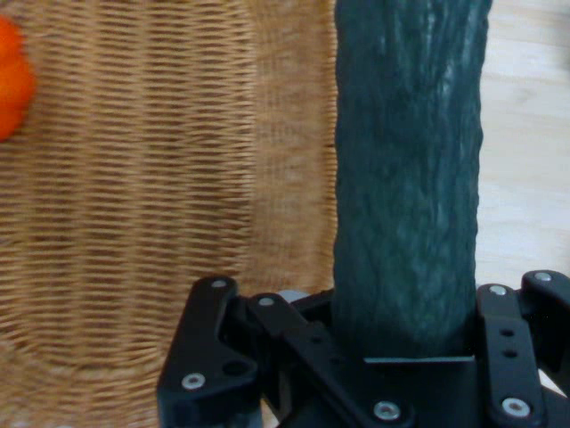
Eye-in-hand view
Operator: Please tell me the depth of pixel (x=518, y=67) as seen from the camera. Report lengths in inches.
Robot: Close to 13.2 inches.
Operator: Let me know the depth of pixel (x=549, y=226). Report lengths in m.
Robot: Its depth is about 0.323 metres.
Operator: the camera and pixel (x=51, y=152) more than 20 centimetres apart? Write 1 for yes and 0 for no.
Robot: 1
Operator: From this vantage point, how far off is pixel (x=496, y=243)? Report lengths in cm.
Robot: Roughly 31.8 centimetres.
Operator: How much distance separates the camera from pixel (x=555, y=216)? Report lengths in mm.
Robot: 324 millimetres.
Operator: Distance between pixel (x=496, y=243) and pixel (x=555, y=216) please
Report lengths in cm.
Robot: Approximately 4.0 centimetres.
